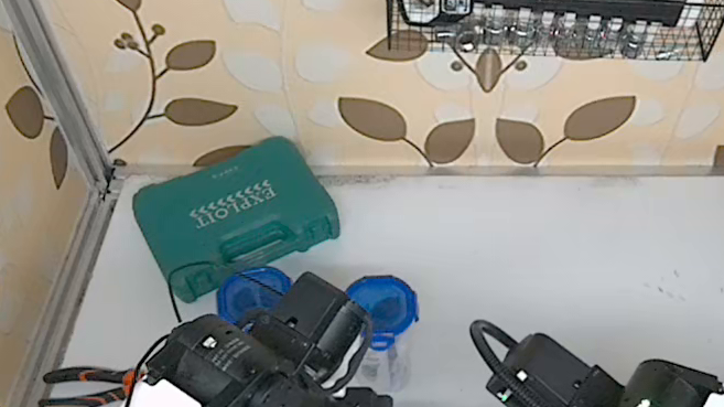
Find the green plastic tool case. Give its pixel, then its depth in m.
(262, 205), 1.132 m
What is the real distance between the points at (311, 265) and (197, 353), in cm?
62.5
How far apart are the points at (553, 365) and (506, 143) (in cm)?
67.8
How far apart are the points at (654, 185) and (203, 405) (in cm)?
89.6
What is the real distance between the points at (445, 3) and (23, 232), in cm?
64.4
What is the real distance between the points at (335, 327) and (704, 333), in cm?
62.7
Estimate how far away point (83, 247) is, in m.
1.22
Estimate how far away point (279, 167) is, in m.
1.22
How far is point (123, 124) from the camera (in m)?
1.22
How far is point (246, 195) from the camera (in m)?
1.14
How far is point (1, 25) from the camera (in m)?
1.03
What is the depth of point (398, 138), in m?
1.24
